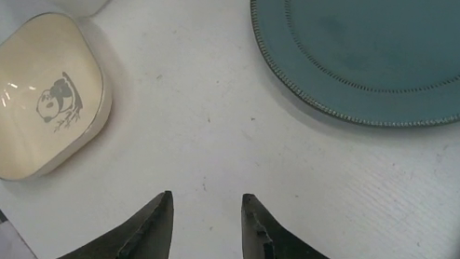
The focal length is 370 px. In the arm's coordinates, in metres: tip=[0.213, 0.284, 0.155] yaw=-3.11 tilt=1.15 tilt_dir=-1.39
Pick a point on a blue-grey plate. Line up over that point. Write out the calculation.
Blue-grey plate: pixel (390, 30)
Spot straight below the gripper: (273, 225)
Gap right in the image ≈ 0.094 m
Gap up in the image ≈ 0.139 m
Image right, in the arm's axes = (cos(yaw), sin(yaw)) = (cos(-3.11), sin(-3.11)) = (-1.000, -0.032)
Image up, in the arm's axes = (-sin(yaw), cos(yaw)) = (0.032, -1.000)
Move = gap right × image right + gap up × image up = 0.094 × (-1.000, -0.032) + 0.139 × (0.032, -1.000) = (-0.090, -0.142) m
Goal = tip + move = (0.213, 0.284) + (-0.090, -0.142) = (0.123, 0.142) m
Length of the move = √((-0.090)² + (-0.142)²) = 0.168 m
Lined up already (within 0.02 m)? 0.168 ≥ 0.02, so no
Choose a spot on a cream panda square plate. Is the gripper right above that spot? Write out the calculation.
Cream panda square plate: pixel (40, 95)
Spot straight below the gripper: (273, 225)
Gap right in the image ≈ -0.234 m
Gap up in the image ≈ 0.134 m
Image right, in the arm's axes = (cos(yaw), sin(yaw)) = (cos(-3.11), sin(-3.11)) = (-1.000, -0.032)
Image up, in the arm's axes = (-sin(yaw), cos(yaw)) = (0.032, -1.000)
Move = gap right × image right + gap up × image up = -0.234 × (-1.000, -0.032) + 0.134 × (0.032, -1.000) = (0.238, -0.127) m
Goal = tip + move = (0.213, 0.284) + (0.238, -0.127) = (0.451, 0.157) m
Length of the move = √(0.238² + (-0.127)²) = 0.270 m
Lined up (within 0.02 m)? 0.270 ≥ 0.02, so no
